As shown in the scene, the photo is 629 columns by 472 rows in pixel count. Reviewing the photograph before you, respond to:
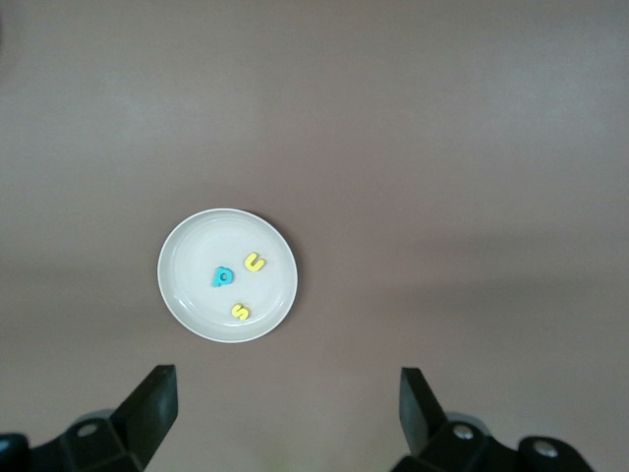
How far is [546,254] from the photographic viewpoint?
54.5 centimetres

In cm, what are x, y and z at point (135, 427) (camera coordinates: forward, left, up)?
(11.6, 5.6, -5.8)

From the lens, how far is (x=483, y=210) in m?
0.535

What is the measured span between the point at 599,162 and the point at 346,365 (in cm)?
46.1

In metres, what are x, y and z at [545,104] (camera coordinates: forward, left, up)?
(0.506, -0.307, 0.178)

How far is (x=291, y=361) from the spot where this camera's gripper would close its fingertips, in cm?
44.5

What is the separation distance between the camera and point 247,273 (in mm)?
556

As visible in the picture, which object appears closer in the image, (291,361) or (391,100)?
(391,100)

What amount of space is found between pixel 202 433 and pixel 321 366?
0.753 feet

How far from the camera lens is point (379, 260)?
552 mm

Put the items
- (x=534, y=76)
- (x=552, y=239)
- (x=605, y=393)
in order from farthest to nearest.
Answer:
(x=605, y=393)
(x=552, y=239)
(x=534, y=76)

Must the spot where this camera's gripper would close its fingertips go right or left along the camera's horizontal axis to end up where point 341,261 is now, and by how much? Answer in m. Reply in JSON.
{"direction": "right", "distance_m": 0.046}

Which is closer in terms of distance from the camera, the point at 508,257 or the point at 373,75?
the point at 373,75

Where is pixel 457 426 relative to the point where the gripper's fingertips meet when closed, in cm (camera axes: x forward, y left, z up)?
(-5.9, -5.0, 0.7)

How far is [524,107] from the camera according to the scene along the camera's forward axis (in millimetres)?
507

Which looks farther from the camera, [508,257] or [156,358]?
[156,358]

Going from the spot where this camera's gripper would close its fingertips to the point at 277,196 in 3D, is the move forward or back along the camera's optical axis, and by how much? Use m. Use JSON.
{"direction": "forward", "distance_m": 0.373}

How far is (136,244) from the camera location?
0.554 metres

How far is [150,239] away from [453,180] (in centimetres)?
44.0

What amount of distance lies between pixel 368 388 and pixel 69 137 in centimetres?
57.3

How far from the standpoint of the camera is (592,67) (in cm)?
49.5

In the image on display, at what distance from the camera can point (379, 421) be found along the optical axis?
60.5 cm

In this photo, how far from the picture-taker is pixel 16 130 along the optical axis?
52.5cm

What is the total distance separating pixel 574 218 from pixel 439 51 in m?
0.301

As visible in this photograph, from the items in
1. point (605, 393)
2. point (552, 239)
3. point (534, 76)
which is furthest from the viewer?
point (605, 393)

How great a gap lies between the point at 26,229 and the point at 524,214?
2.365ft

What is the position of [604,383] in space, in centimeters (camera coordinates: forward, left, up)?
(58.3, -44.6, -22.7)
